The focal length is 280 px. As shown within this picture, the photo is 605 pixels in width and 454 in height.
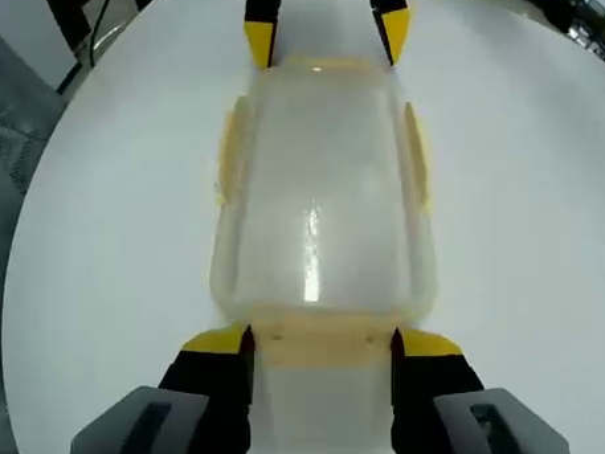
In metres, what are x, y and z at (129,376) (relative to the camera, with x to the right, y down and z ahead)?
(-0.098, 0.085, 0.119)

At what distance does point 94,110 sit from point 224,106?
0.479 ft

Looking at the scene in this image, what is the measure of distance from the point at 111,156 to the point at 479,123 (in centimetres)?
28.4

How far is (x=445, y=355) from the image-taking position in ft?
0.261

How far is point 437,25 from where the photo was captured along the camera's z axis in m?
0.232

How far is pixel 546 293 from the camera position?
12.5cm

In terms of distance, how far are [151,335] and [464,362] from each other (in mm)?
145

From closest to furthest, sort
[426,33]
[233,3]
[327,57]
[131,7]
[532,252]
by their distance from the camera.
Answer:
[532,252] < [327,57] < [426,33] < [233,3] < [131,7]

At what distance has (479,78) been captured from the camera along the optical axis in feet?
0.642

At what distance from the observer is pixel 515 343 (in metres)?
0.117

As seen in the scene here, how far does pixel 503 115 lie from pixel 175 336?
0.284 m

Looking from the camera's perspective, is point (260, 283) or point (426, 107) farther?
point (426, 107)

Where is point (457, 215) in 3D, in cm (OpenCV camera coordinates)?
(9.1, -0.6, 14.8)

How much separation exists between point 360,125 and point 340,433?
179 mm

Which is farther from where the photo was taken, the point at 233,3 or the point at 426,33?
the point at 233,3

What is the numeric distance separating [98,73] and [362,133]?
0.996 ft

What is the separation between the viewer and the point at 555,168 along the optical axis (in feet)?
0.520

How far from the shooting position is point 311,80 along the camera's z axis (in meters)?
0.189

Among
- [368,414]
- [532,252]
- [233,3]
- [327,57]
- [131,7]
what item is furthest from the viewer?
[131,7]

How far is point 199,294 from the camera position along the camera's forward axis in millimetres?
137

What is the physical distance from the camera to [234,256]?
14.1 cm

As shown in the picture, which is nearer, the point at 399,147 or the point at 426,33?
the point at 399,147

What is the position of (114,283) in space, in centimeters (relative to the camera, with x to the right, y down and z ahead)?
(-11.3, 3.6, 13.9)
